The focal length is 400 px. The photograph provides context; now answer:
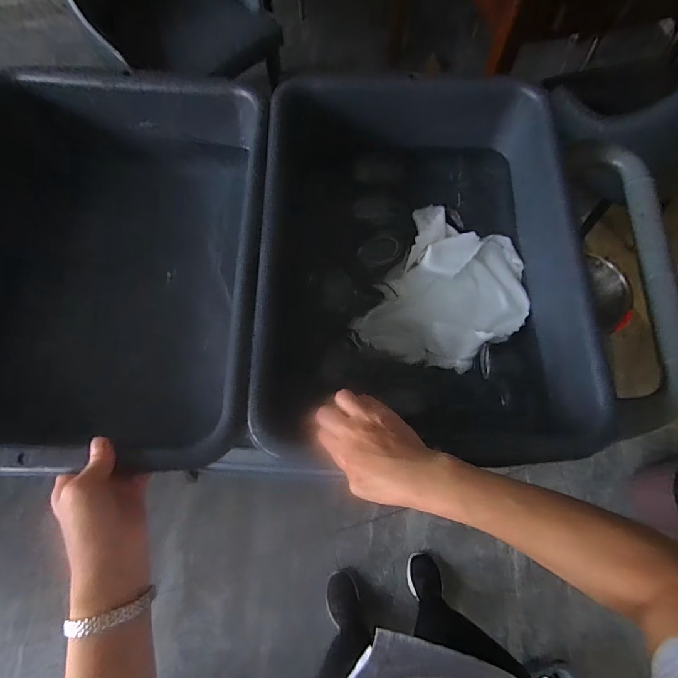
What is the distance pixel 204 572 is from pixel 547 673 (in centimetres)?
106.6

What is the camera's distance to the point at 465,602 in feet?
3.867

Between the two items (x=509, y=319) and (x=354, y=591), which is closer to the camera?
(x=509, y=319)

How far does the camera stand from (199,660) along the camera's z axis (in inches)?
46.51

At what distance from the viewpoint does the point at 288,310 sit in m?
0.495

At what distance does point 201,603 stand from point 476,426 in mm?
1219

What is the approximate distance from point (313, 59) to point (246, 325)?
7.748 ft

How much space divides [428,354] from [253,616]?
116.4cm

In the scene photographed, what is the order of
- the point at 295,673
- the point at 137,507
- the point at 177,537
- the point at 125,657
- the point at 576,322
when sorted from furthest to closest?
the point at 177,537 > the point at 295,673 > the point at 576,322 > the point at 137,507 > the point at 125,657

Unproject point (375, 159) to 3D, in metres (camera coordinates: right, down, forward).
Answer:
(0.058, -0.275, 0.631)

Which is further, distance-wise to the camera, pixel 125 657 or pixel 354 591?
pixel 354 591

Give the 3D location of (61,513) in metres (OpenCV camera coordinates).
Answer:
(-0.220, 0.141, 0.326)

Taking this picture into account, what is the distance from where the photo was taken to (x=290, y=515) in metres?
1.314

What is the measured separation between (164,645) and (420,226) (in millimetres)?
1397

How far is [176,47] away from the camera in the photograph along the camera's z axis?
1669mm

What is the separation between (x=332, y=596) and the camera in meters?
1.195

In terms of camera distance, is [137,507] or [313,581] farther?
[313,581]

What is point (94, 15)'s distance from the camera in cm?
145.1

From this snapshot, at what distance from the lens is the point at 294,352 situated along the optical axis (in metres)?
0.489

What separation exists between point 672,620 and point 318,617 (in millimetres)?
1181

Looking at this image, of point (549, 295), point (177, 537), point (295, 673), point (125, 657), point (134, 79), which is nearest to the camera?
point (125, 657)

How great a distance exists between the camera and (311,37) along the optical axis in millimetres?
2211

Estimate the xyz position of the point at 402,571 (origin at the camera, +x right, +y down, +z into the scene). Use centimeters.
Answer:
(20.5, 73.8, 121.9)
